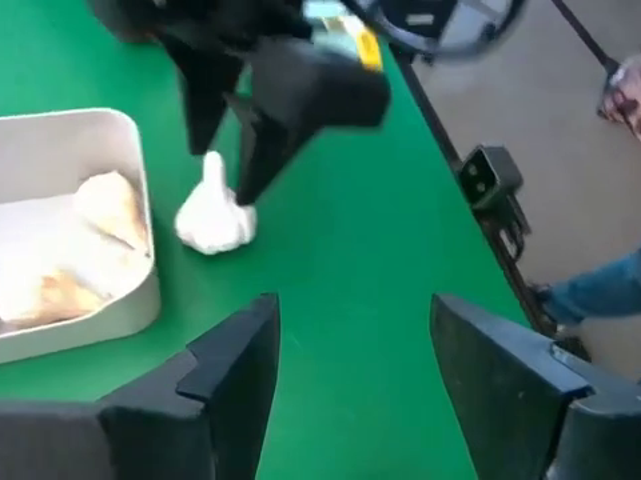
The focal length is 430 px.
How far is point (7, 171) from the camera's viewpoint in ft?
1.00

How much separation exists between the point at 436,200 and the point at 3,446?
38.5cm

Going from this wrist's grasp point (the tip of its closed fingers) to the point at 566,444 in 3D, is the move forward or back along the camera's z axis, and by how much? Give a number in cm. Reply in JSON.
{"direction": "back", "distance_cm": 5.0}

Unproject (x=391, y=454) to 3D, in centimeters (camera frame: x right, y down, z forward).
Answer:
(4.7, 14.2, 28.5)

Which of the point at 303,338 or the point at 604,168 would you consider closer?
the point at 303,338

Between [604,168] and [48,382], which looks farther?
[604,168]

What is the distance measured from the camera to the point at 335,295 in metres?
0.34

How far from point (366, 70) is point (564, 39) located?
233.1cm

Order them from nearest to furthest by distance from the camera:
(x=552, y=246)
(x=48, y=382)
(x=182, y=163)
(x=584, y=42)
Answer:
(x=48, y=382)
(x=182, y=163)
(x=552, y=246)
(x=584, y=42)

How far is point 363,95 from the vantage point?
189mm

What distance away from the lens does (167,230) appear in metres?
0.34

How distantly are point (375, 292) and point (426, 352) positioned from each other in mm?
59

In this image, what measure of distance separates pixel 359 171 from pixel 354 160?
0.041 feet

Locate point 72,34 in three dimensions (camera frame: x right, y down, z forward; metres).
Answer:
(-0.248, -0.207, 0.429)

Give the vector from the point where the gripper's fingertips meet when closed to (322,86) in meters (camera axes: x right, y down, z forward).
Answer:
(-0.009, -0.082, 0.064)

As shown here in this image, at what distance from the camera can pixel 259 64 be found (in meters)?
0.18

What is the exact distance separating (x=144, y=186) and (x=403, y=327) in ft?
0.68

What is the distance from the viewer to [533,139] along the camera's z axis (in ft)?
5.43

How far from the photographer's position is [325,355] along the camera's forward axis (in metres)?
0.31

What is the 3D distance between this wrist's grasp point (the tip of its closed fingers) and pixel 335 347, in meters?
0.21

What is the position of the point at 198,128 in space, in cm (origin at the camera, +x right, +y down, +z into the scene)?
(-8.3, -7.5, 29.2)

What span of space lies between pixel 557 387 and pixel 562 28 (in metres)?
2.53

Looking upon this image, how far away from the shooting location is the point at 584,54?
200.0cm

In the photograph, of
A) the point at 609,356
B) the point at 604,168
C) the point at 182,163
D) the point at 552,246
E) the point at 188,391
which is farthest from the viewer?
the point at 604,168

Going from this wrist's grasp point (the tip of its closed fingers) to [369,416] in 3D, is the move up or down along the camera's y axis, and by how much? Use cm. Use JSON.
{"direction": "down", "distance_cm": 10.1}

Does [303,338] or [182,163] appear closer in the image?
[303,338]

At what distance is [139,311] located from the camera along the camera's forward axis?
10.53 inches
